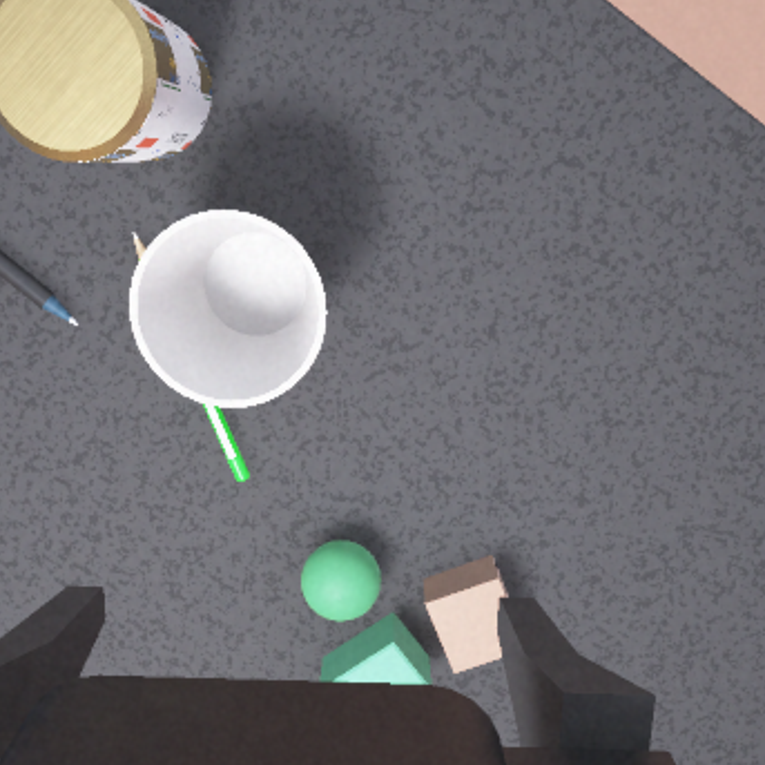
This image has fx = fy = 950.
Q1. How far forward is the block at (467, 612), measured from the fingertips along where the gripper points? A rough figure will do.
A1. ~12 inches.

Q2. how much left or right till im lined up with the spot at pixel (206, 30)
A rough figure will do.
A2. Left: 3 inches.

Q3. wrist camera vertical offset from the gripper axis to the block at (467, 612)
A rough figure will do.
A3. Down: 6 inches.

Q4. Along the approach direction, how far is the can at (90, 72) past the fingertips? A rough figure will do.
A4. ~9 inches.

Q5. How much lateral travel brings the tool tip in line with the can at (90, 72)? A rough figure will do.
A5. Left: 4 inches.

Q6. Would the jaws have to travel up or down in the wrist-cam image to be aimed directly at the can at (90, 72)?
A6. Up.

